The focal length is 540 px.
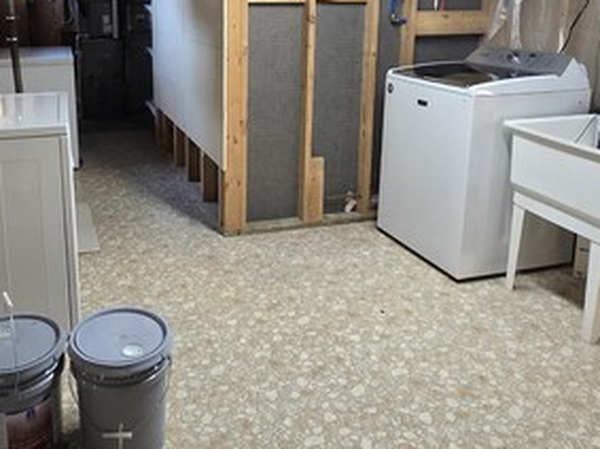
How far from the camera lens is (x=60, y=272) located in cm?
219

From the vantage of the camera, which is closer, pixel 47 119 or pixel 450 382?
pixel 47 119

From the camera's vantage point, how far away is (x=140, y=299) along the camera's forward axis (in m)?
2.71

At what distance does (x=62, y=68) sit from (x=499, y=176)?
305 centimetres

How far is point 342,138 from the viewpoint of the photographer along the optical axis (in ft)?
11.7

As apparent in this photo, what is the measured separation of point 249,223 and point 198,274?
649 mm

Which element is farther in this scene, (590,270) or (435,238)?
(435,238)

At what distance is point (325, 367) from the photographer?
2392mm

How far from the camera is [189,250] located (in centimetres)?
323

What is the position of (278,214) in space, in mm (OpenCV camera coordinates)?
(-173, -88, 3619)

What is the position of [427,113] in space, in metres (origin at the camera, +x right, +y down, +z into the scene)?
(0.65, -0.63, 3.07)

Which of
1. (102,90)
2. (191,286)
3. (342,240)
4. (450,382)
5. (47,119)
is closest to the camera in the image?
(47,119)

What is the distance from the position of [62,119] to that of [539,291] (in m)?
2.47

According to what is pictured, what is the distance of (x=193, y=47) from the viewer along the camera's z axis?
363 cm

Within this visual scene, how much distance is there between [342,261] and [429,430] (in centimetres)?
122

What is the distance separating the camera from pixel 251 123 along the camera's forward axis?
10.8 ft

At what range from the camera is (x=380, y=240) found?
354 centimetres

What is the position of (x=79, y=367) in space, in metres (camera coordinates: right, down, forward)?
(-0.67, 0.42, 1.64)

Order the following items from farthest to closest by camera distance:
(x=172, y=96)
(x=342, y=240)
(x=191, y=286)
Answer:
1. (x=172, y=96)
2. (x=342, y=240)
3. (x=191, y=286)

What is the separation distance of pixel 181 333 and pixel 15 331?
0.87 meters

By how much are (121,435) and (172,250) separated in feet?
5.14

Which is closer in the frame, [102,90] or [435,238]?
[435,238]

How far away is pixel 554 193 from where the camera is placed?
2.72 metres
